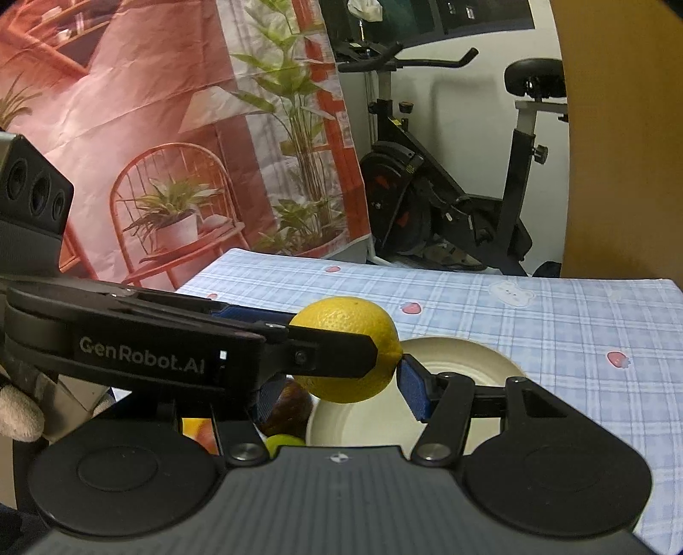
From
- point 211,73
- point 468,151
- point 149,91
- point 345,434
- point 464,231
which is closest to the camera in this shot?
point 345,434

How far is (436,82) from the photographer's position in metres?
1.094

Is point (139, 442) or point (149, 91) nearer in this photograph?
point (139, 442)

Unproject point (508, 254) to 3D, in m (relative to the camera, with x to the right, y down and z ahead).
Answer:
(0.556, -0.090, 0.933)

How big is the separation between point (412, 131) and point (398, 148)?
33.3 centimetres

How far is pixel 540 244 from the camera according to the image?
1058mm

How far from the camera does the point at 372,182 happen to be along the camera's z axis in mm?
1291

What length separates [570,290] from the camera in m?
0.342

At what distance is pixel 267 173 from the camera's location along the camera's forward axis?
100.7 cm

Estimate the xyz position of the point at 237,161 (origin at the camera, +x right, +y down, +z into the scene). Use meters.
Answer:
(-0.319, -0.388, 0.937)

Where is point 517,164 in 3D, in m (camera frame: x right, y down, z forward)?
(0.499, -0.329, 0.744)

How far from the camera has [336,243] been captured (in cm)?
125.0

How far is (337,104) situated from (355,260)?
0.652 meters

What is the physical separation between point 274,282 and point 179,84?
2.392 feet

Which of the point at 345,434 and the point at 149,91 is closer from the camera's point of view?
the point at 345,434

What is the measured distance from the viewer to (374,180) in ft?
4.209

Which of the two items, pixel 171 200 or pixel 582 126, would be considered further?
pixel 171 200

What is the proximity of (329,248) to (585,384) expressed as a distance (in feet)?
3.525

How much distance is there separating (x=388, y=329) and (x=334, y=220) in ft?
3.614

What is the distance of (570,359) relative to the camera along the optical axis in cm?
25.5

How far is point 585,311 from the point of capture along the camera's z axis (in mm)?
302

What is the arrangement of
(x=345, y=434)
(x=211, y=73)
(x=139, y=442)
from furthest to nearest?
(x=211, y=73)
(x=345, y=434)
(x=139, y=442)
